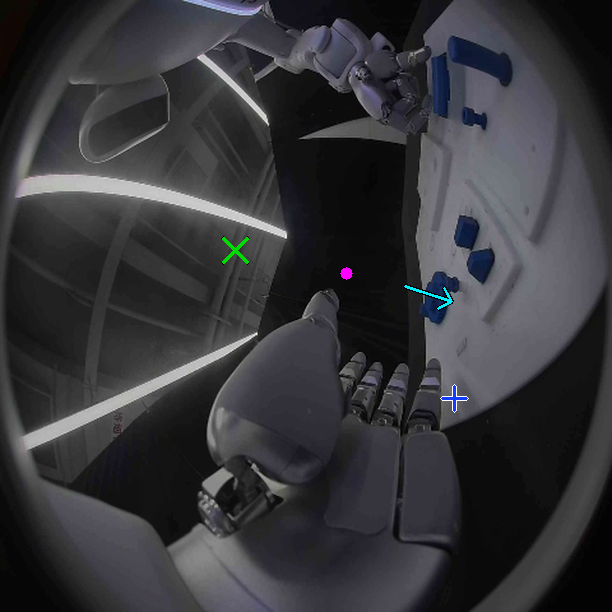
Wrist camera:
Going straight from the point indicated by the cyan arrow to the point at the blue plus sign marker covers 3 inches.
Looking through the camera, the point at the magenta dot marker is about 58 inches away.
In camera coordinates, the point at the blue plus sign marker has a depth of 5 inches.
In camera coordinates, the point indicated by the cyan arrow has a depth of 6 inches.
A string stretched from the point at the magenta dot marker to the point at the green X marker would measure 56 inches.
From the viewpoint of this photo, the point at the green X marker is 81 inches away.
